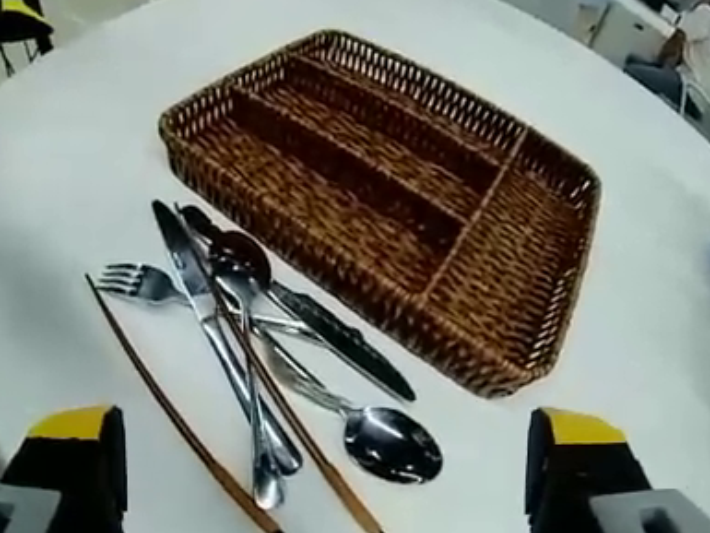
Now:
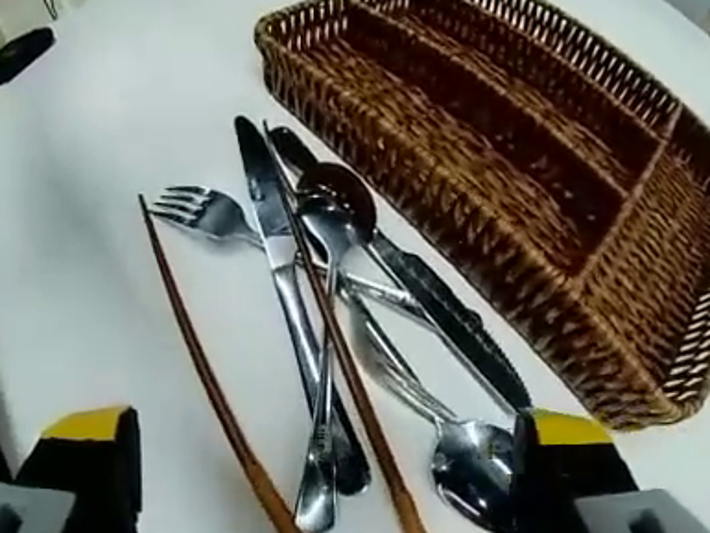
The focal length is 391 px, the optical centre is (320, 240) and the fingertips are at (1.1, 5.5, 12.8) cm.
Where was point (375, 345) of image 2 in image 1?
[285, 364]
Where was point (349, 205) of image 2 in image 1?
[249, 263]
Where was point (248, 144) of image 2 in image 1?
[165, 224]
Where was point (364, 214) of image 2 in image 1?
[261, 269]
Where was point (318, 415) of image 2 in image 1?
[254, 422]
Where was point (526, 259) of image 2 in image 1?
[380, 285]
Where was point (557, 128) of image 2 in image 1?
[408, 174]
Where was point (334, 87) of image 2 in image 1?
[227, 174]
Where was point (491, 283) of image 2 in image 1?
[363, 305]
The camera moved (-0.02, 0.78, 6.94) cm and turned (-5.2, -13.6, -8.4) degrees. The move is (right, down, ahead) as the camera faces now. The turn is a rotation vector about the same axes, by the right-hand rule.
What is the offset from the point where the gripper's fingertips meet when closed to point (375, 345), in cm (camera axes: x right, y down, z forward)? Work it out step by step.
Match in image 1: (285, 364)
Lens distortion: too large to triangulate
Estimated depth ≈ 18.0 cm
Right of the camera ≈ 2.6 cm
Down from the camera ≈ 5.0 cm
From the fingertips = (right, down, depth) - fingertips = (2.6, 5.0, 18.0) - (1.1, 5.5, 12.8) = (1.5, -0.5, 5.2) cm
If I closed now, would that point be between the fingertips? no
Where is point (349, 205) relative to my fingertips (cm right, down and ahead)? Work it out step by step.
Match in image 1: (249, 263)
Lens distortion: small
With the camera's turn undone = (249, 263) rotated by (5.2, 13.6, 8.4) degrees = (342, 224)
Shift in y = 224 - 205 = 19 px
Pixels from centre = 224 - 240 = -16 px
Depth = (focal length · move down - pixels from centre · move ahead) / shift = (391 · 0.78 - (-16) · 6.94) / 19 = (304.98 - (-111.04)) / 19 = 416.02 / 19 = 21.9 cm
Right of the camera = (x - centre x) · depth / focal length = (349 - 320) · 21.9 / 391 = 1.6 cm
Down from the camera = (y - centre y) · depth / focal length = (205 - 240) · 21.9 / 391 = -2.0 cm
From the fingertips = (right, down, depth) - fingertips = (1.6, -2.0, 21.9) - (1.1, 5.5, 12.8) = (0.5, -7.5, 9.1) cm
If I closed now, would that point be between the fingertips? no
